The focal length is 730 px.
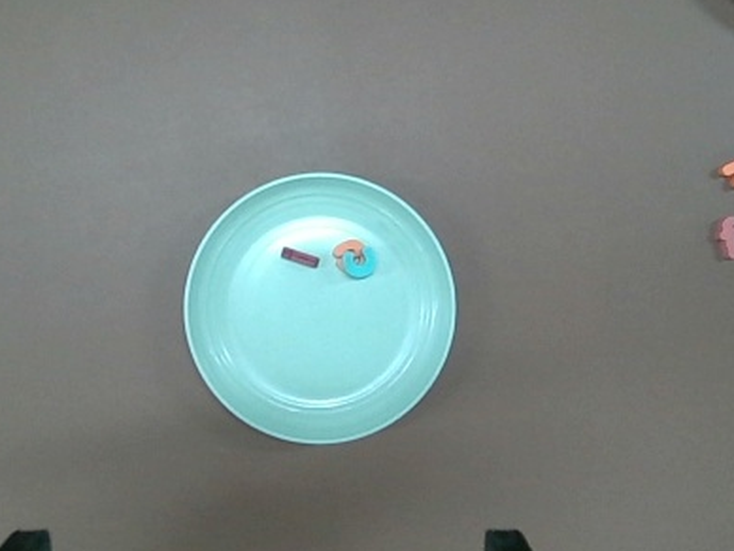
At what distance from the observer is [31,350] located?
0.527m

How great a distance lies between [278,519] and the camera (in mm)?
557

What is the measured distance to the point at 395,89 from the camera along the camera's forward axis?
0.560 metres

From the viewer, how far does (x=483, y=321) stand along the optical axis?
1.888ft

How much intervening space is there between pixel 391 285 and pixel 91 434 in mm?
252

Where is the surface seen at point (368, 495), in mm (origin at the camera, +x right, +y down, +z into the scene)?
(1, 170, 567)

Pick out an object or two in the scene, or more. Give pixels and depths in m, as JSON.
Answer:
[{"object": "green plate", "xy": [272, 355], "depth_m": 0.546}]

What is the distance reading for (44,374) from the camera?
52.9 centimetres

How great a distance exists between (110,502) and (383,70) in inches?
15.24

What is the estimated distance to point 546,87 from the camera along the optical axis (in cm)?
57.6

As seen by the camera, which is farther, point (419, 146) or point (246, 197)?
point (419, 146)

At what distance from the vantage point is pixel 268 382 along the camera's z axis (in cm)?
54.6

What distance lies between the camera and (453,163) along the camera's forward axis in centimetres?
56.8

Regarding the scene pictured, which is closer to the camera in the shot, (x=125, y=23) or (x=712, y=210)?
(x=125, y=23)

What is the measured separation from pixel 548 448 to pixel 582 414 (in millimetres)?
38

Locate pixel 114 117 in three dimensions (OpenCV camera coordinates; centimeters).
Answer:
(-18.8, -11.7, 53.0)

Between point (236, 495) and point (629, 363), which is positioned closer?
point (236, 495)

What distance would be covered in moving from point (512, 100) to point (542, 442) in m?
0.268
